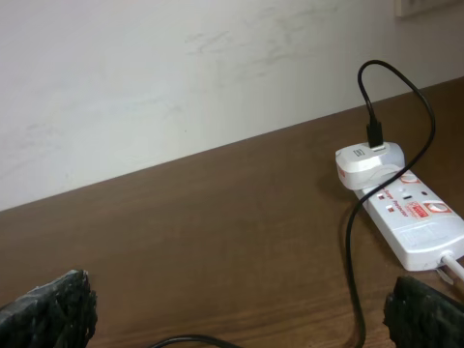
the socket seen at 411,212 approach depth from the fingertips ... 19 centimeters.
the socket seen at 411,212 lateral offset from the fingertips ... Right by 16 centimeters.
